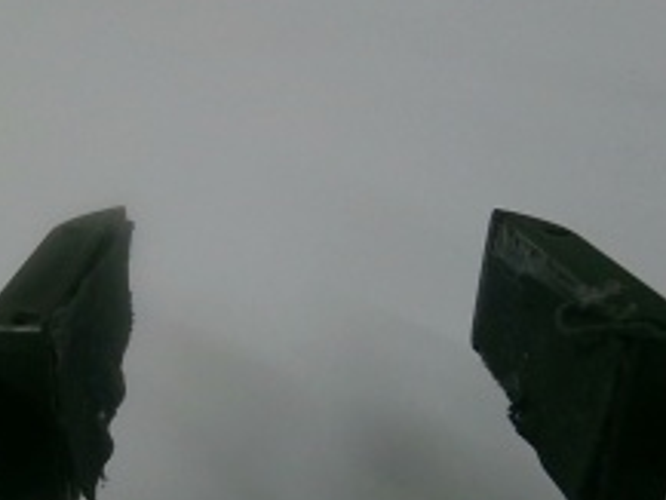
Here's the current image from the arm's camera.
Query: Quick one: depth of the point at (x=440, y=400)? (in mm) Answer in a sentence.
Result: The point at (x=440, y=400) is at a depth of 180 mm.
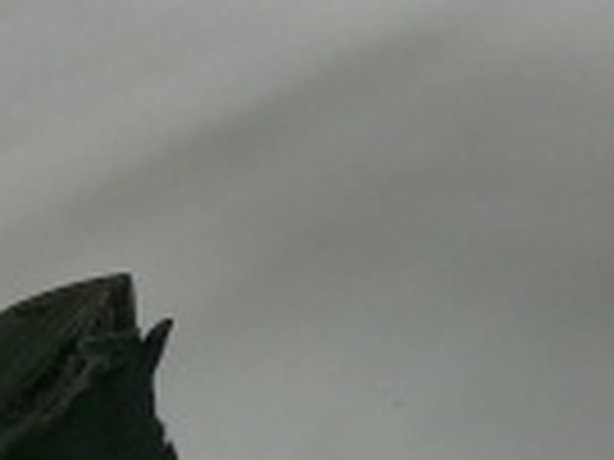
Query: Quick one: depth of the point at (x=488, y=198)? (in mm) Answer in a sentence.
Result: The point at (x=488, y=198) is at a depth of 254 mm.
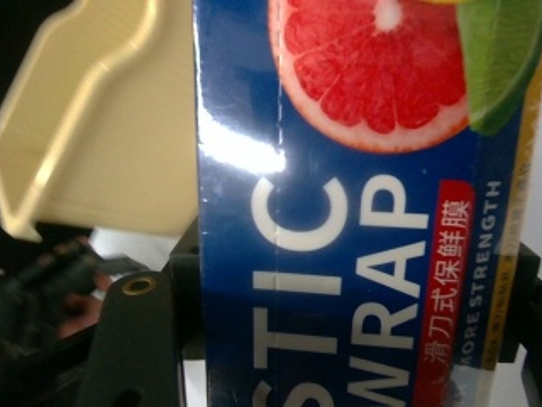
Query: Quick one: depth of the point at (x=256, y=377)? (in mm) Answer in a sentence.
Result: The point at (x=256, y=377) is at a depth of 76 mm.
